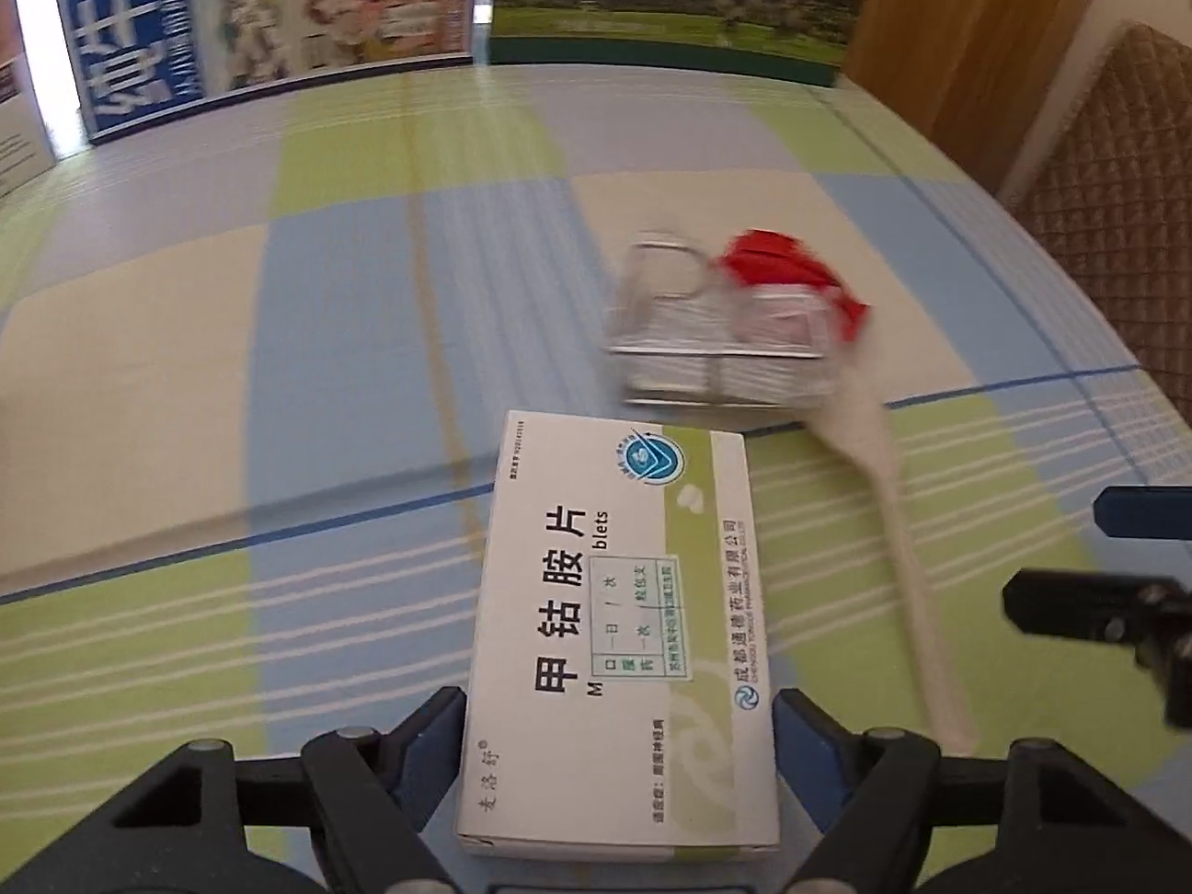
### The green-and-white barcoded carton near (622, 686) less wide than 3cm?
Nope.

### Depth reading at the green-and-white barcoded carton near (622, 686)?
14.4cm.

